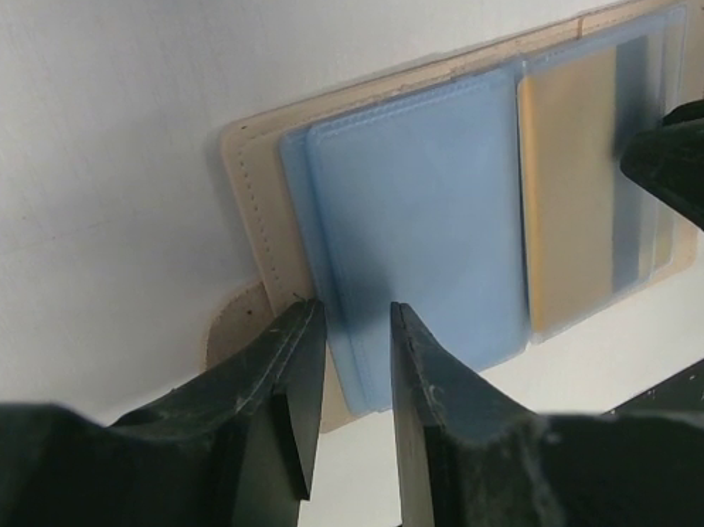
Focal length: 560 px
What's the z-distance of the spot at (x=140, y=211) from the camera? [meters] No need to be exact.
0.12 meters
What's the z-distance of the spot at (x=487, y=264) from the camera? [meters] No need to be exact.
0.17 meters
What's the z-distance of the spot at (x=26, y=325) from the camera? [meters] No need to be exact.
0.13 meters
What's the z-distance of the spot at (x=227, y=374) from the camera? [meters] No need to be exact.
0.09 meters
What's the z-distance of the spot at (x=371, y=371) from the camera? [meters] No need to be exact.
0.18 meters
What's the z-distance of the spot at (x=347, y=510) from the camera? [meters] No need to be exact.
0.21 meters
